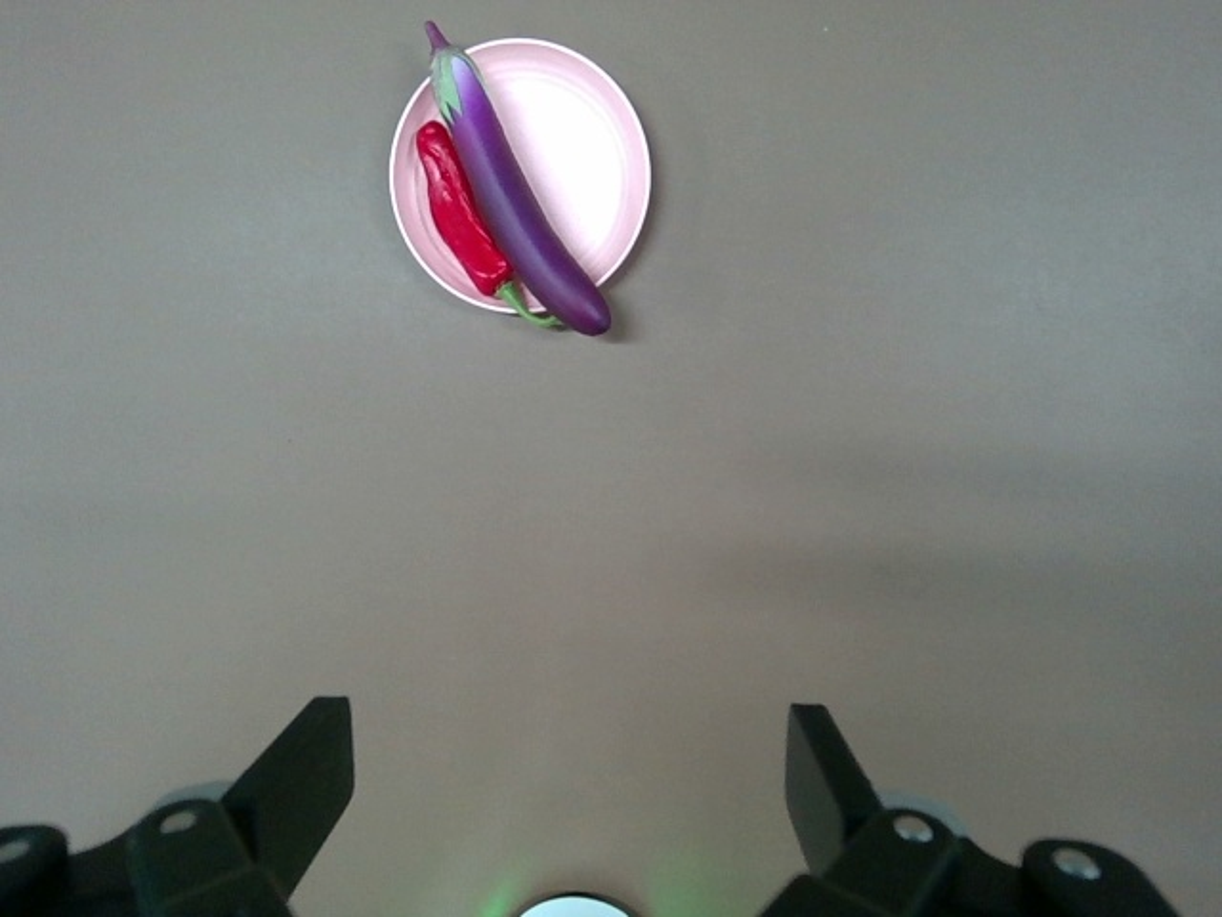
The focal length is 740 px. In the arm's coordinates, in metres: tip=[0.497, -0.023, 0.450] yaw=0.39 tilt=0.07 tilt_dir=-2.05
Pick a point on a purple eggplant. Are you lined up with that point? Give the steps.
Purple eggplant: pixel (520, 228)
Spot straight below the gripper: (633, 469)
Offset right in the image ≈ -0.076 m
Offset up in the image ≈ 0.184 m
Image right, in the arm's axes = (cos(yaw), sin(yaw)) = (cos(0.39), sin(0.39)) = (0.925, 0.380)
Image up, in the arm's axes = (-sin(yaw), cos(yaw)) = (-0.380, 0.925)
Move = offset right · image right + offset up · image up = -0.076 · (0.925, 0.380) + 0.184 · (-0.380, 0.925) = (-0.140, 0.141) m
Target = tip + move = (0.497, -0.023) + (-0.140, 0.141) = (0.357, 0.118) m
Length of the move = √((-0.140)² + 0.141²) = 0.199 m
Lined up (within 0.02 m)? 0.199 ≥ 0.02, so no
